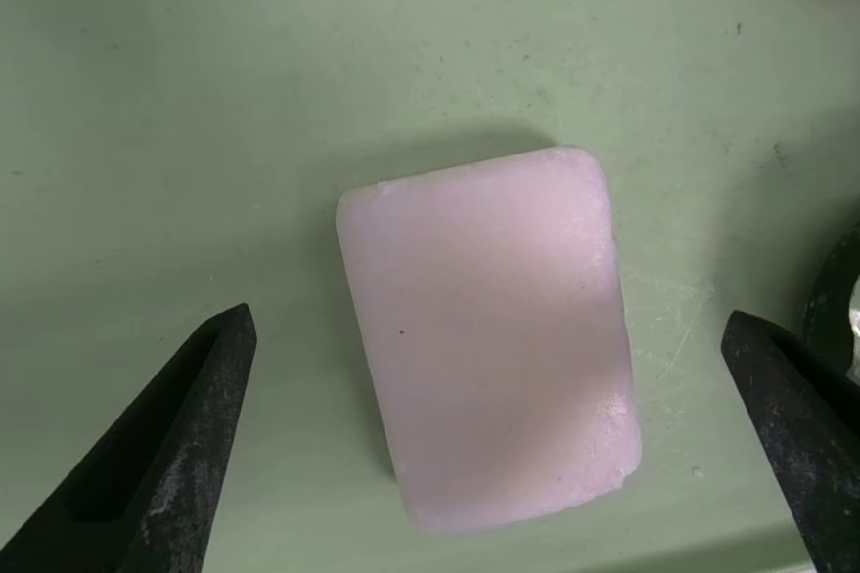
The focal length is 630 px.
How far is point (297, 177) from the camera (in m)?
0.16
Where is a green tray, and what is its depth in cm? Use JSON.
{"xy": [94, 150], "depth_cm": 15.3}
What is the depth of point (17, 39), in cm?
14.6
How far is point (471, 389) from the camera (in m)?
0.14
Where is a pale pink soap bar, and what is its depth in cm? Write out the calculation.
Position in the image: (476, 242)
Edge pixels: (462, 167), (536, 516)
Size in pixels = √((536 − 462)² + (516 − 167)²) = 357 px
Physical size ≈ 8.3 cm
Distance = focal length × physical size ÷ size in pixels = 630 × 8.3 ÷ 357 = 14.6 cm
